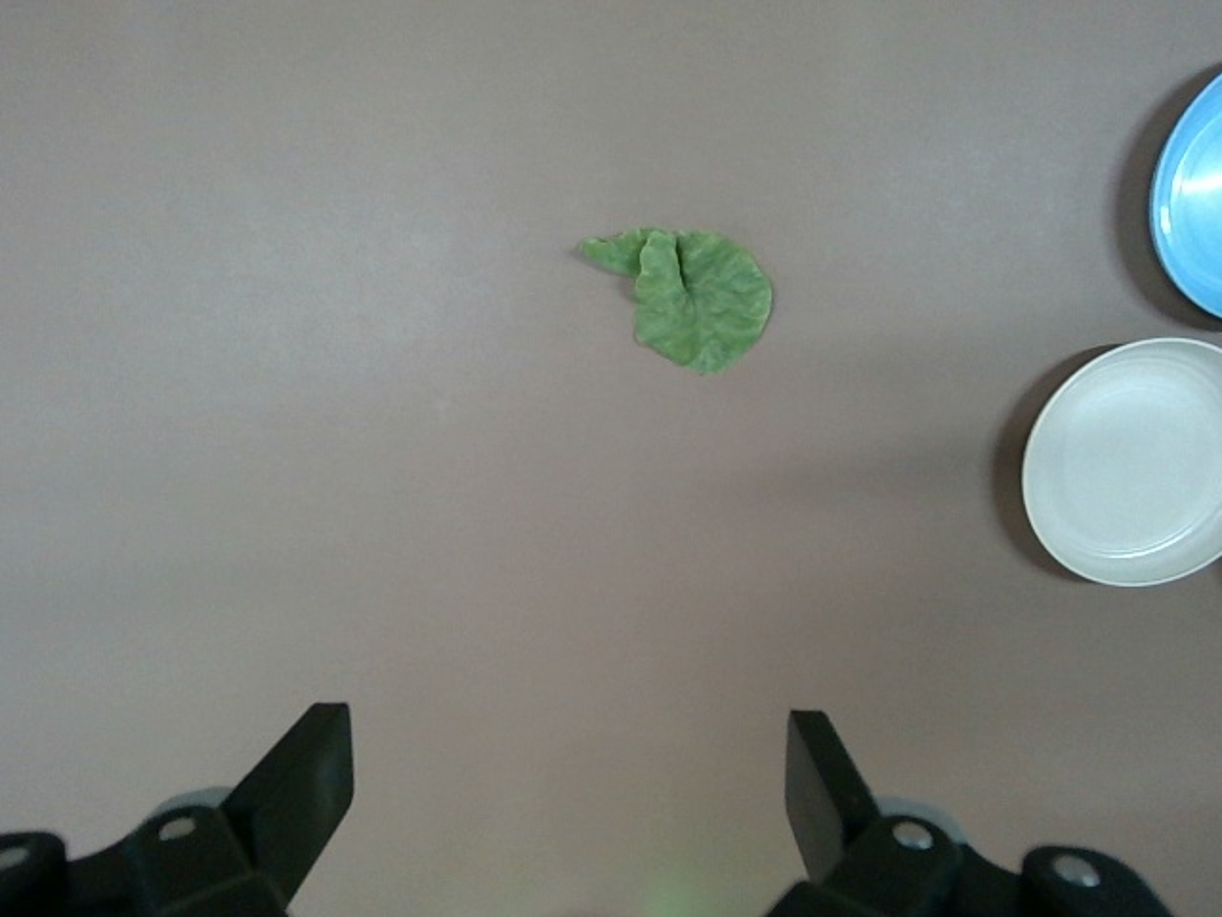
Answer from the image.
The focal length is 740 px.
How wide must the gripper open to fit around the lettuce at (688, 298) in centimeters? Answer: About 9.6 cm, judging by the image.
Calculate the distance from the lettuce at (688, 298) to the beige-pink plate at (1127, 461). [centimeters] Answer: They're about 37.5 cm apart.
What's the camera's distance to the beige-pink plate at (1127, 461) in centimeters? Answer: 58.6 cm or so.
